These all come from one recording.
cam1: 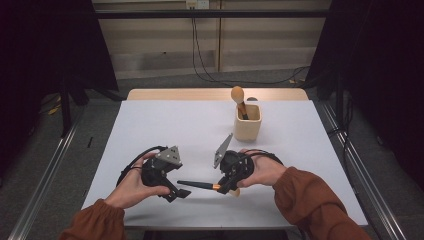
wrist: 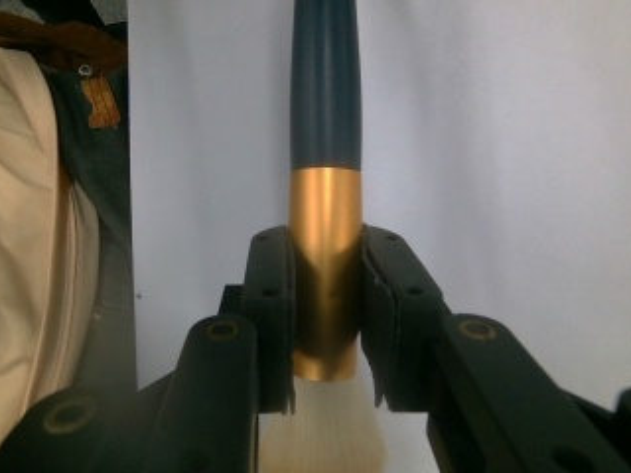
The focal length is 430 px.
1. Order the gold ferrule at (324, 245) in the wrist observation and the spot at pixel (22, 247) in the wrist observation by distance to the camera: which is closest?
gold ferrule at (324, 245) in the wrist observation
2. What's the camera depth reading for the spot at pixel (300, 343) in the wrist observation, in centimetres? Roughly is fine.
8
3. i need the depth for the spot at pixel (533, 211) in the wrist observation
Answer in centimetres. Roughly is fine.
16
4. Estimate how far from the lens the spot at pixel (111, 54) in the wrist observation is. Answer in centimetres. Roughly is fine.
36
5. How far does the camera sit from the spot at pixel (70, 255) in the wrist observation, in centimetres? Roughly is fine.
24
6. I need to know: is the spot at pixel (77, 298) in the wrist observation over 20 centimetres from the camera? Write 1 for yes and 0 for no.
1
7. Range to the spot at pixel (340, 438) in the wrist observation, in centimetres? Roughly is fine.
15
